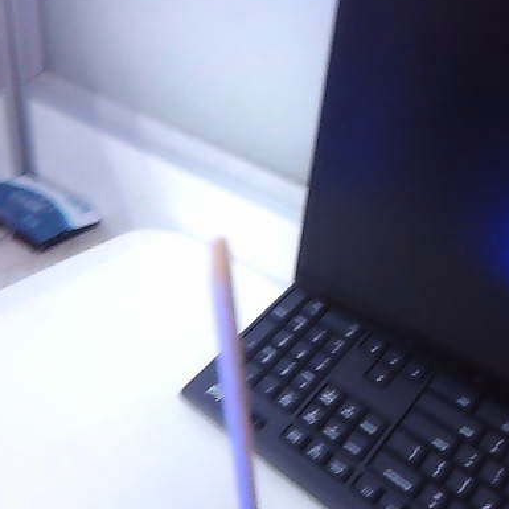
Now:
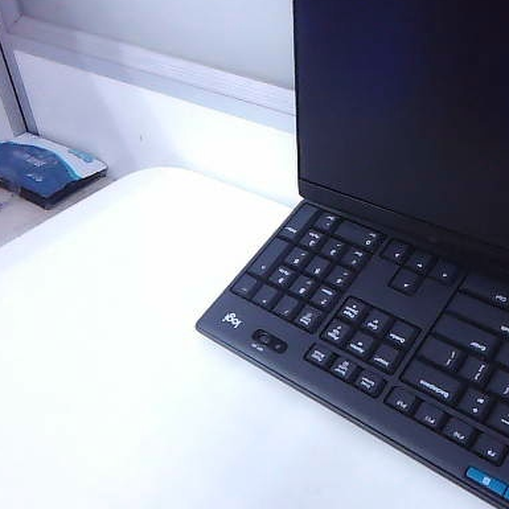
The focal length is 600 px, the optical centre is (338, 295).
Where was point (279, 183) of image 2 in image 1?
[271, 260]
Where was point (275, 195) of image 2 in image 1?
[266, 270]
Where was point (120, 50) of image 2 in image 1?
[136, 120]
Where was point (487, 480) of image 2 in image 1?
out of view
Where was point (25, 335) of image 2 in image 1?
[15, 384]
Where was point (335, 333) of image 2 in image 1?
[310, 417]
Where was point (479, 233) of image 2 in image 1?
[450, 343]
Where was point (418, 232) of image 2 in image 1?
[396, 333]
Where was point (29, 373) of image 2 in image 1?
[17, 424]
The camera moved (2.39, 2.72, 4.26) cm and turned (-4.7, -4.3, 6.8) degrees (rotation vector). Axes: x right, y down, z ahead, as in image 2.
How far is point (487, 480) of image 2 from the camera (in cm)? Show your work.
Same point in image 1: out of view, so can't triangulate
Depth ≈ 33.6 cm
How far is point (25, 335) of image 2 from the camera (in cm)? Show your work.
Same point in image 1: (15, 384)
Lens distortion: small
With the camera's turn undone = (15, 384) rotated by (4.7, 4.3, -6.8) degrees = (83, 365)
Disparity in x = 83 - 25 = 58 px
Pixels from centre = 83 - 338 = -255 px
Depth = (focal length * move right - pixels from centre * move ahead) / disparity = (600 * 2.39 - (-255) * 4.26) / 58 = (1434 - (-1086.3)) / 58 = 2520.3 / 58 = 43.5 cm
